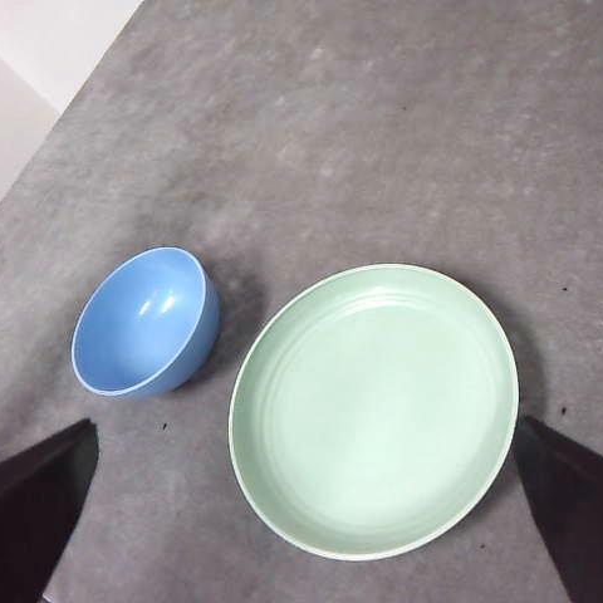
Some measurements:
Is the green plate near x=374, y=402 positioned less than 0.5 m from the arm's fingertips? -> Yes
Which way is the blue bowl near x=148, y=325, left or right of the gripper jaws? -> Left
0.16 m forward along the gripper axis — would that still leave it short of the blue bowl? -> Yes
